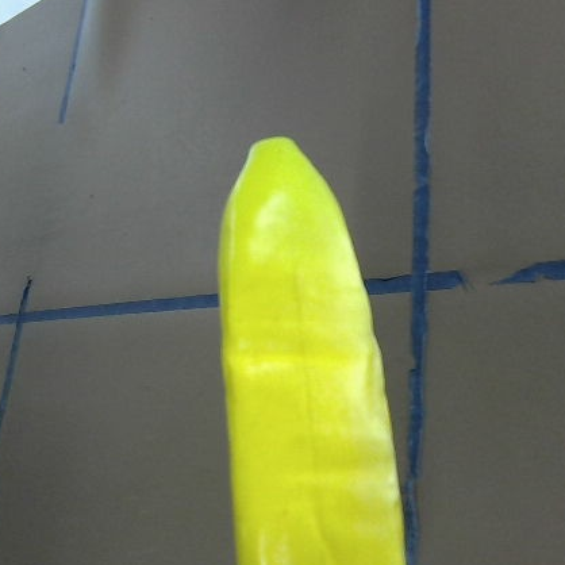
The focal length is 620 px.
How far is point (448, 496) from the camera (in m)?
0.310
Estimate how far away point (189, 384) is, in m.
0.424
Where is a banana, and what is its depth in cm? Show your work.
Pixel: (303, 403)
Edge pixels: (225, 381), (382, 367)
Span in pixels = √((382 - 225)² + (381 - 367)²) = 158 px
True span ≈ 3.2 cm
Distance from the camera = focal length · true span / span in pixels = 620 · 3.2 / 158 = 12.6 cm
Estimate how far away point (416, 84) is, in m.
0.383
